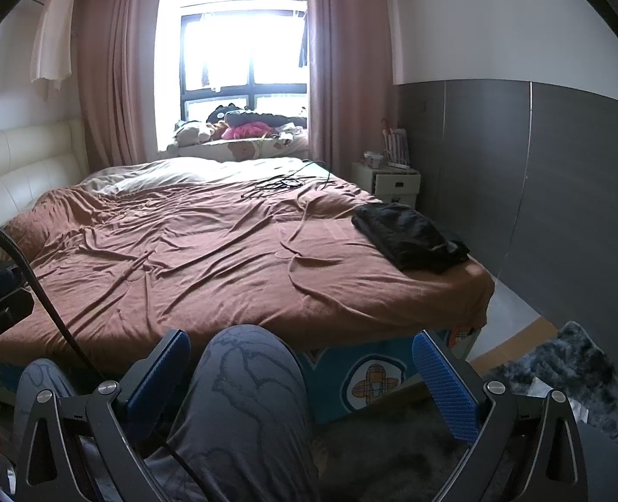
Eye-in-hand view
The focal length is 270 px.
Of the surface at (137, 148) and the surface at (514, 242), the more distant from the viewpoint is the surface at (137, 148).
As the crow flies, the surface at (327, 68) to the surface at (131, 80) is 4.5 ft.
The front-to-back separation from the surface at (209, 128) back to the surface at (340, 156) is 0.9 ft.
